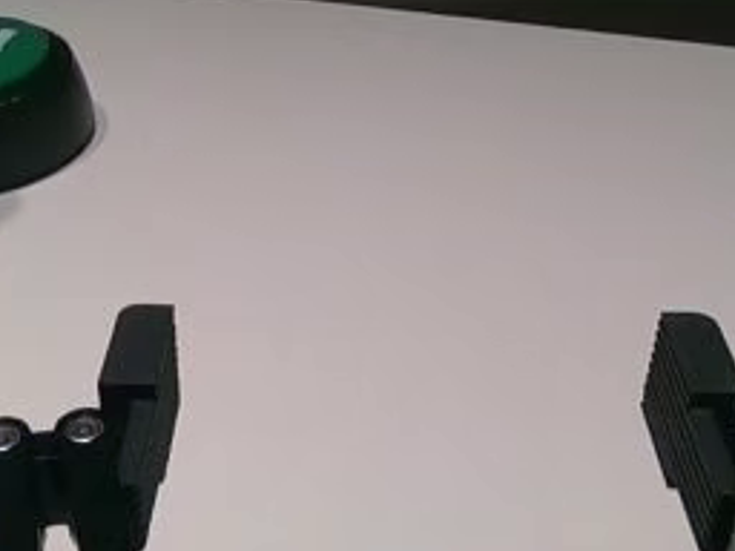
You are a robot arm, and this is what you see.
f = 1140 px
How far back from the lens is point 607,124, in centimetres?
40.7
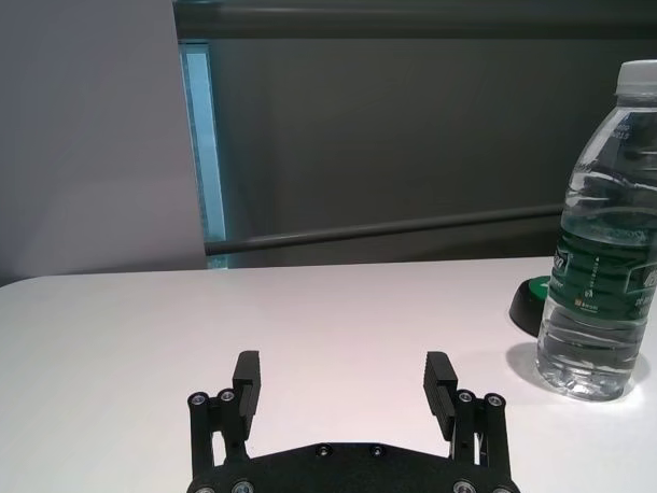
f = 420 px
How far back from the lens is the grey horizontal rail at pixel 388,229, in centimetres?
82.6
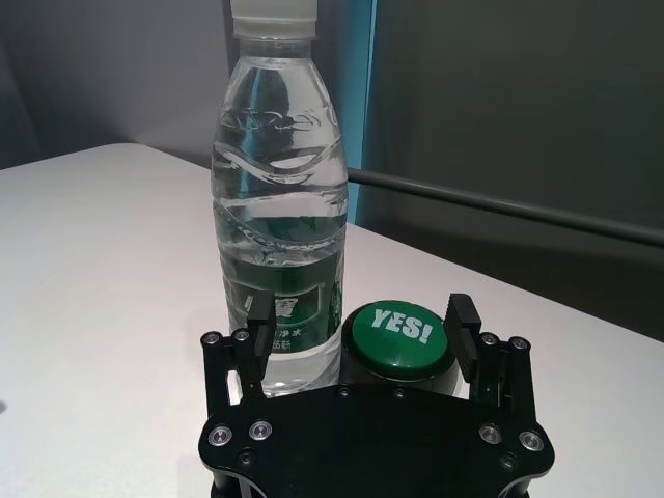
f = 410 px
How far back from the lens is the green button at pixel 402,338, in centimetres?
23.6
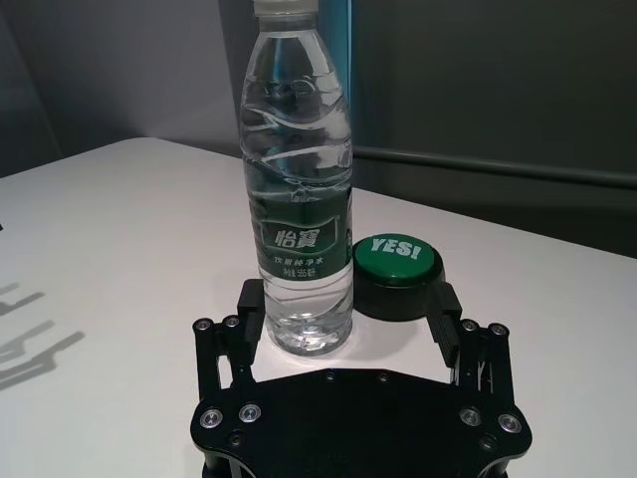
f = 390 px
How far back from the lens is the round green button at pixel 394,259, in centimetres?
30.6
